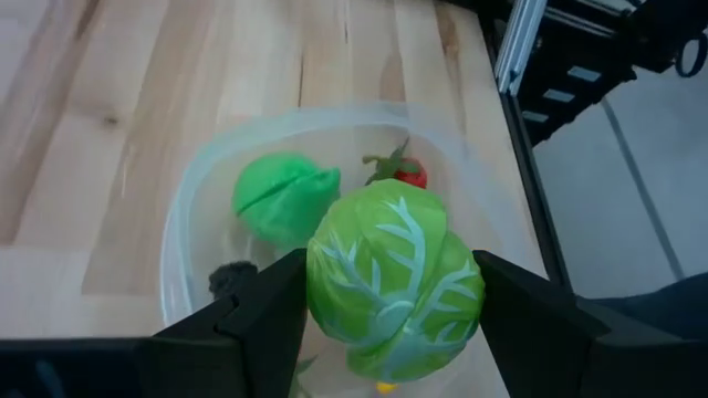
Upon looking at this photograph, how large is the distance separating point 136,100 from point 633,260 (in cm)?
190.4

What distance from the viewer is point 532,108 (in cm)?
49.5

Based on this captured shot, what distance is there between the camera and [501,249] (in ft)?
0.907

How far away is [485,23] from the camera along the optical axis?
0.380m

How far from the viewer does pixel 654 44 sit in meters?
0.420

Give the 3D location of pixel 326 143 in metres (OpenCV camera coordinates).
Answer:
(-0.023, -0.046, 0.276)

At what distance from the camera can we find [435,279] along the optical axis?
0.088 m

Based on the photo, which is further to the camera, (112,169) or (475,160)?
(475,160)

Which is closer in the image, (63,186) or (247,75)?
(63,186)

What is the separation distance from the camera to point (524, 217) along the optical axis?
0.288 m

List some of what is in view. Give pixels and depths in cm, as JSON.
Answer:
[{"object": "green cabbage-like ball", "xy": [394, 275], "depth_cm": 8.6}, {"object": "tupperware", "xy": [181, 221], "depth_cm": 21.7}]

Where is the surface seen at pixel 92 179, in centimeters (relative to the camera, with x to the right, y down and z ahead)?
(-16.2, -1.4, 21.8)

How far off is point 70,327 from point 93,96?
151 mm

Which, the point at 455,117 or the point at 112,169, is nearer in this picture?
the point at 112,169

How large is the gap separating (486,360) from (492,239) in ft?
0.297

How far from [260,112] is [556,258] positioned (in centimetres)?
24.8

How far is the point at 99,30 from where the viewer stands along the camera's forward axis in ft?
0.867

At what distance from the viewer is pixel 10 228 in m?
0.193
